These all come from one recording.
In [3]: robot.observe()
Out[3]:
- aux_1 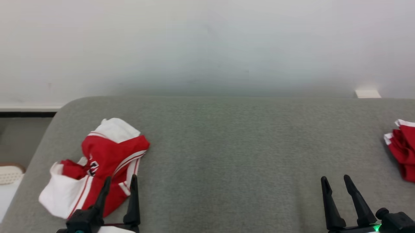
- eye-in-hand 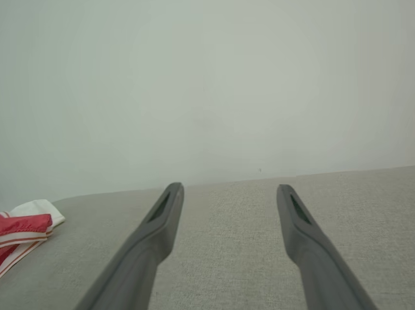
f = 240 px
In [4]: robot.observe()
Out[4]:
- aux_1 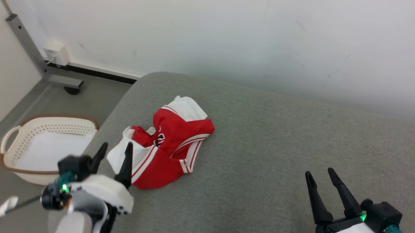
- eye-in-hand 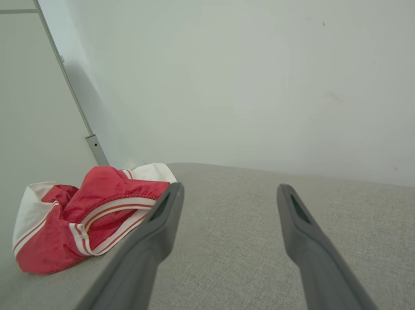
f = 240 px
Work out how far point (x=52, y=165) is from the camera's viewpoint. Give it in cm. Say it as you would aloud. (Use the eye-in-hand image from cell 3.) Ninety-one centimetres.
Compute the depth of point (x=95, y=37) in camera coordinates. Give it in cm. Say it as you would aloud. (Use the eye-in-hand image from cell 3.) Seventy-two centimetres.
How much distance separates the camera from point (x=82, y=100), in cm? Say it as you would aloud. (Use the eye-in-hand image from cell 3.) Eighty centimetres.
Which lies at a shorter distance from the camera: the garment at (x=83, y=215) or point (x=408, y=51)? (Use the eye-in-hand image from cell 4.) The garment at (x=83, y=215).
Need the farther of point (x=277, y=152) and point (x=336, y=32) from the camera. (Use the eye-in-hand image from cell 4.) Point (x=277, y=152).
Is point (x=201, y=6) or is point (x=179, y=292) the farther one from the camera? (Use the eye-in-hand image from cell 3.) Point (x=201, y=6).
